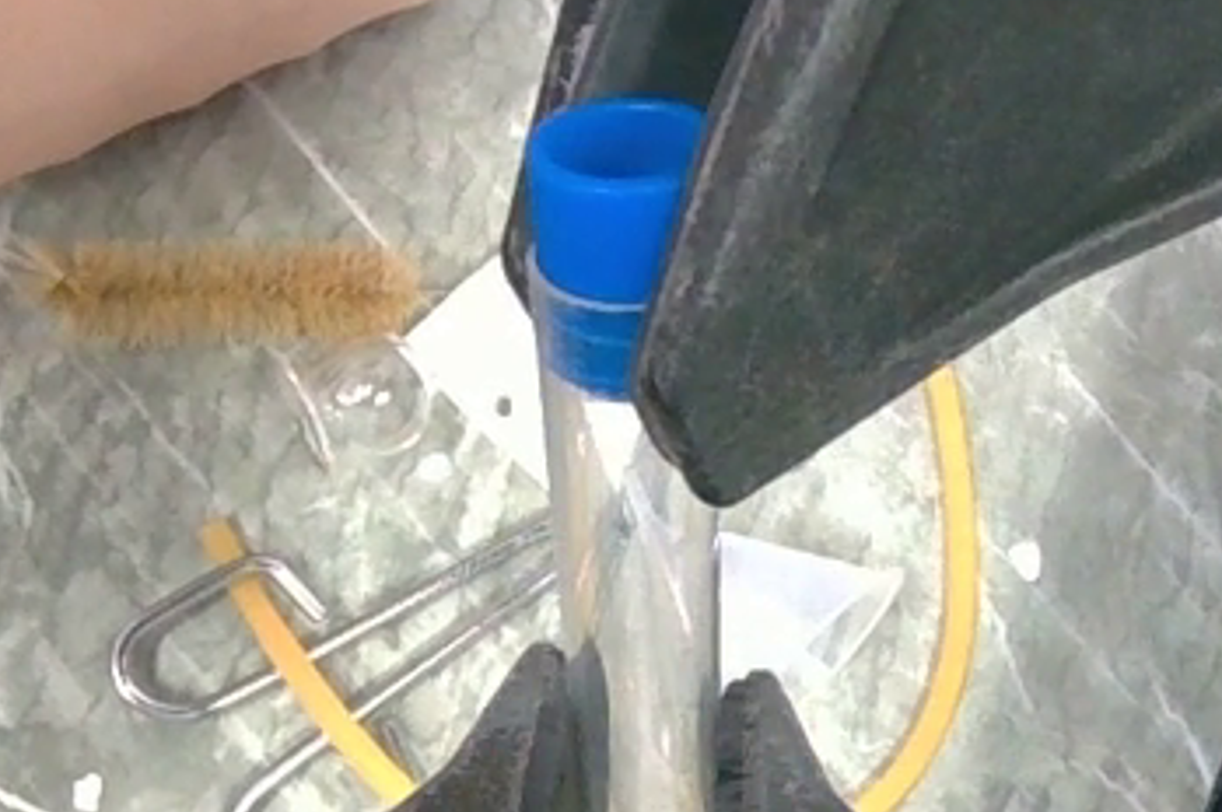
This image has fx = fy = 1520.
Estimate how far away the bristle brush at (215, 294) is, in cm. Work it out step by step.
True span ≈ 9.6 cm
Edge pixels: (29, 294), (421, 294)
Apparent span = 421 − 29 = 392 px
Depth = focal length × true span / apparent span = 1520 × 9.6 / 392 = 37.2 cm
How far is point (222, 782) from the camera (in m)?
0.357
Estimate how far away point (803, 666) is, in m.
0.393
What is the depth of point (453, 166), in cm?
40.6
